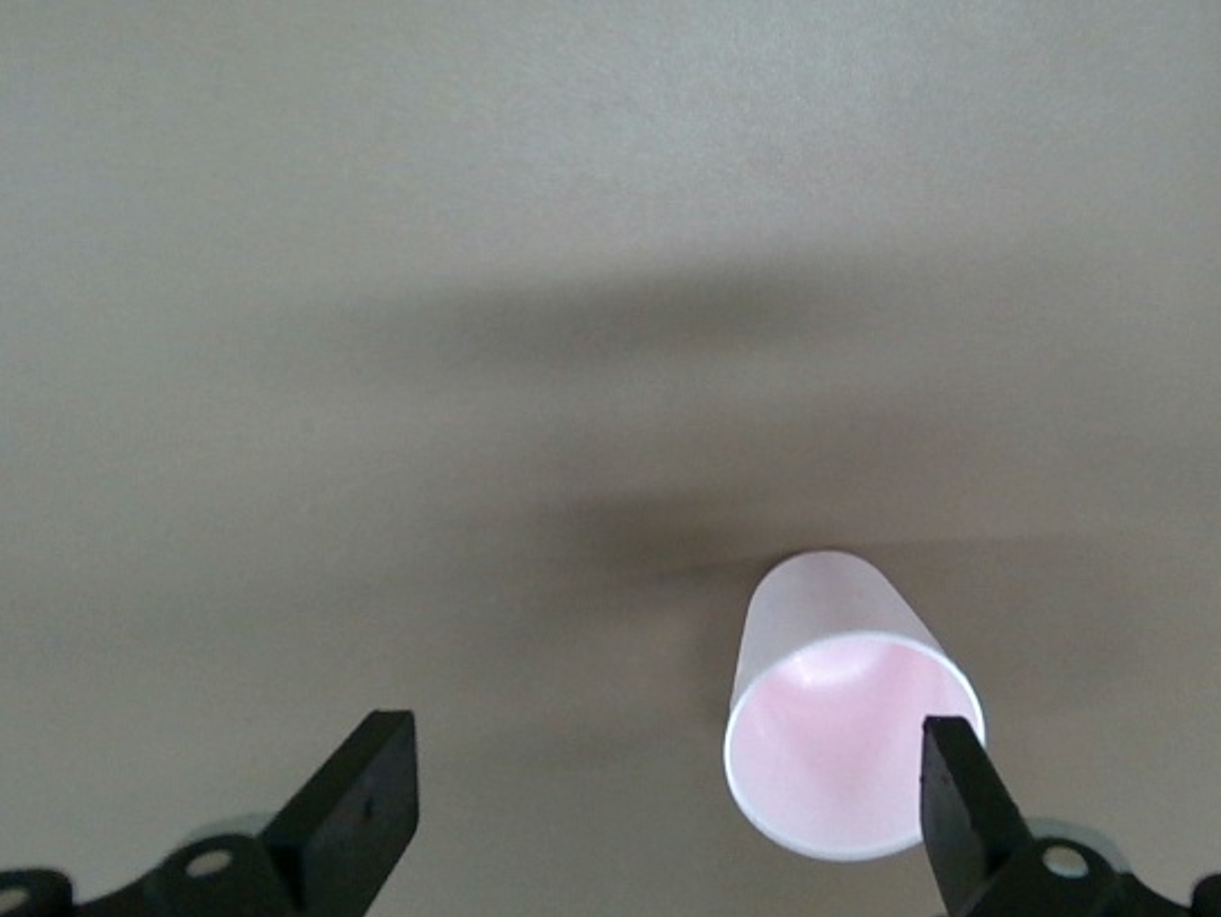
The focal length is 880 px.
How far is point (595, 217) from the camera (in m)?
0.288
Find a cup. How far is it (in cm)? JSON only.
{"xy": [839, 735], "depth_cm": 30.5}
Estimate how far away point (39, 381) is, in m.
0.295
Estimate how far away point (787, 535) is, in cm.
31.9
